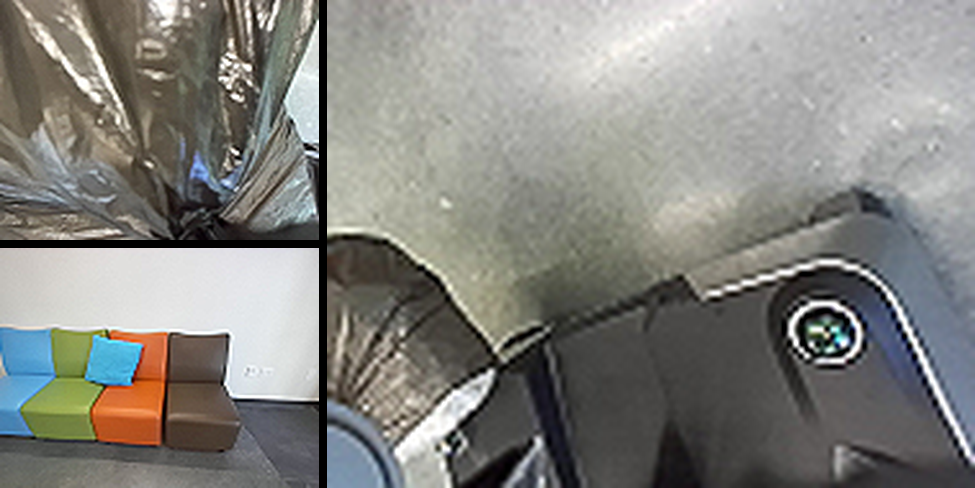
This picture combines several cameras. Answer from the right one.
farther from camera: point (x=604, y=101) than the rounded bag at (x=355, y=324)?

Yes

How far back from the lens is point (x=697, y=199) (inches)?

27.9 inches

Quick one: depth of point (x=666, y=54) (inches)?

27.1 inches

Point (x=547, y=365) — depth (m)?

0.604 meters

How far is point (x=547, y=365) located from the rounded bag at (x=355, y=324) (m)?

0.241 meters

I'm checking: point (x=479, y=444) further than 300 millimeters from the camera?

Yes

